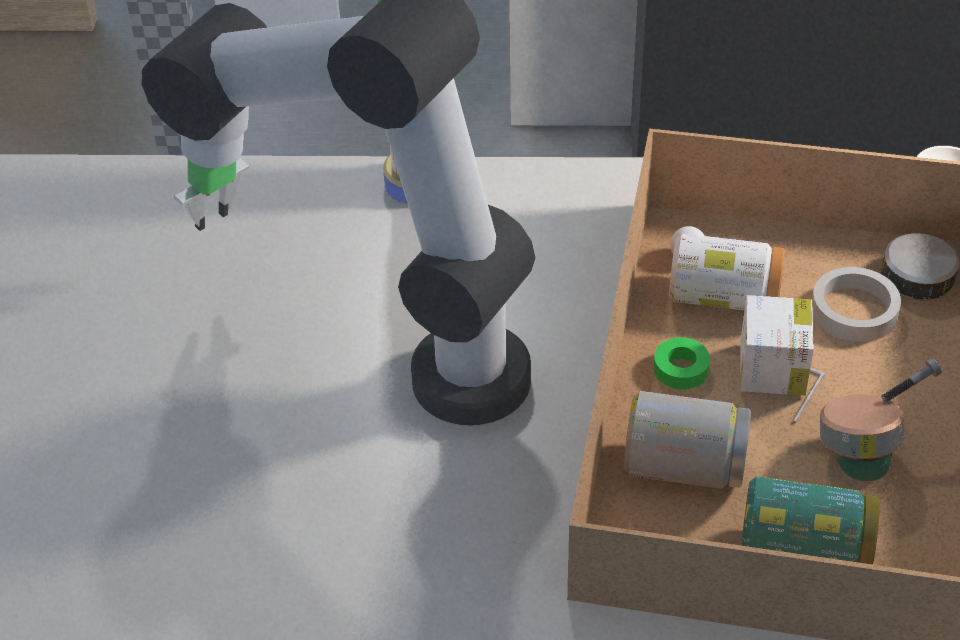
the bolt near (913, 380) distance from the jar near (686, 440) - 0.26 m
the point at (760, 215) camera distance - 2.00 m
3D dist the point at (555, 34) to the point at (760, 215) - 1.52 m
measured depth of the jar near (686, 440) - 1.65 m
